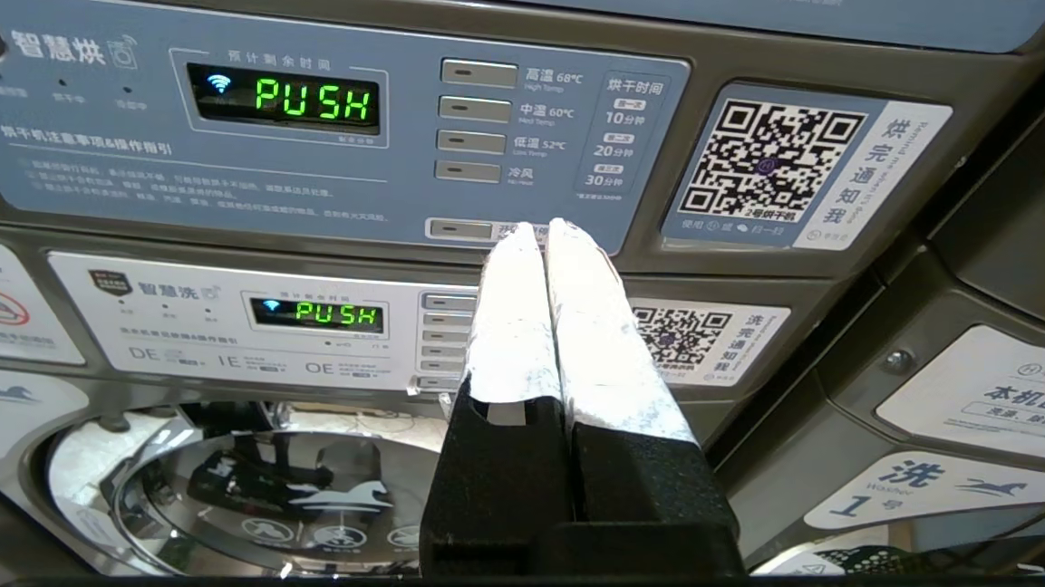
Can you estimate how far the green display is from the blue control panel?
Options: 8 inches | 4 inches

4 inches

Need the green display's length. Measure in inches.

3 inches

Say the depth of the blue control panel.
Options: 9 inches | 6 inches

9 inches

